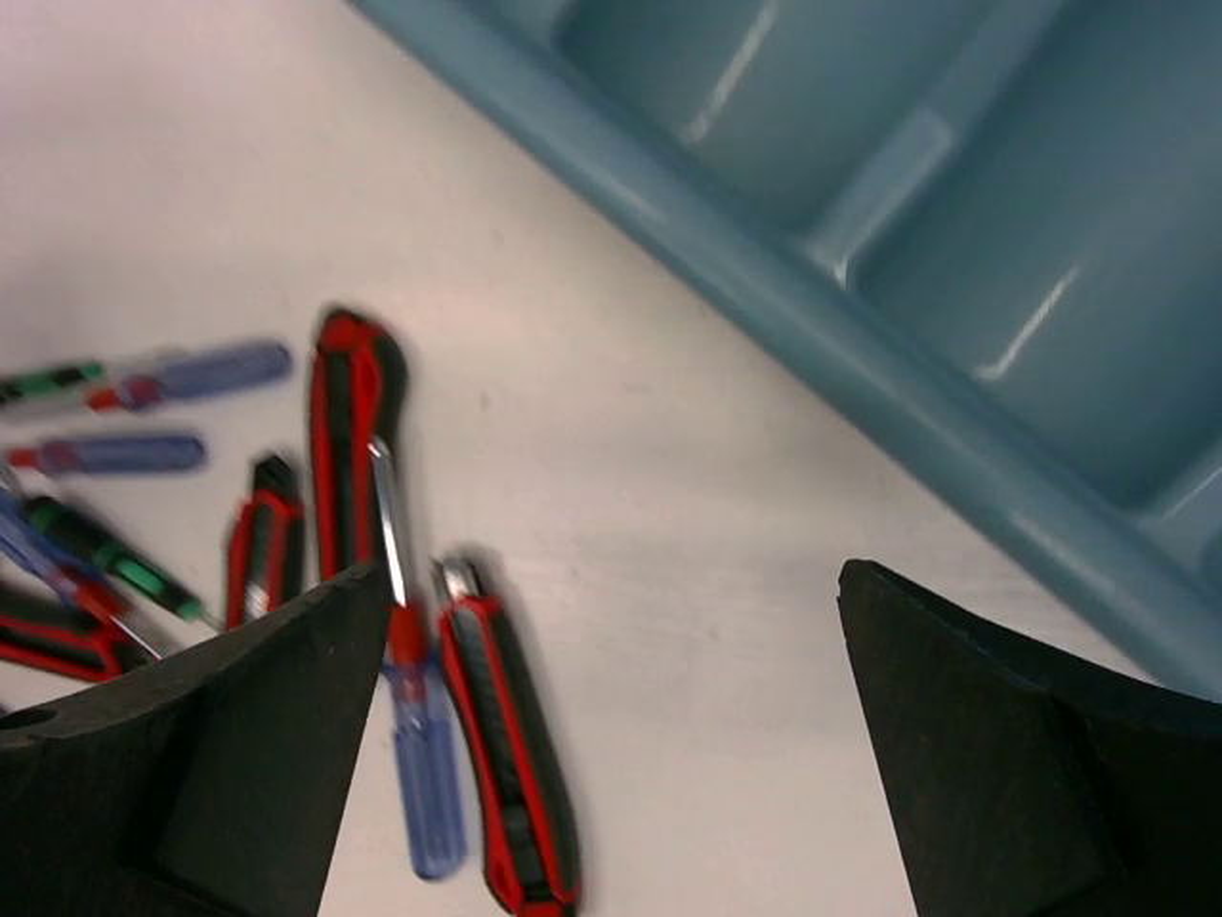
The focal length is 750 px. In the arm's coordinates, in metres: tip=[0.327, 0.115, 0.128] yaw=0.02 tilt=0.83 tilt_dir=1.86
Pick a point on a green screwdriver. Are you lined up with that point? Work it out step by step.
Green screwdriver: pixel (83, 535)
Where the gripper would land if lowered straight down: (717, 508)
Error right in the image ≈ -0.293 m
Error up in the image ≈ -0.017 m
Image right, in the arm's axes = (cos(yaw), sin(yaw)) = (cos(0.02), sin(0.02)) = (1.000, 0.020)
Image up, in the arm's axes = (-sin(yaw), cos(yaw)) = (-0.020, 1.000)
Move = error right × image right + error up × image up = -0.293 × (1.000, 0.020) + (-0.017) × (-0.020, 1.000) = (-0.293, -0.023) m
New position = tip + move = (0.327, 0.115) + (-0.293, -0.023) = (0.034, 0.092) m
Distance to move = √((-0.293)² + (-0.023)²) = 0.294 m
Lined up (within 0.02 m)? 0.294 ≥ 0.02, so no
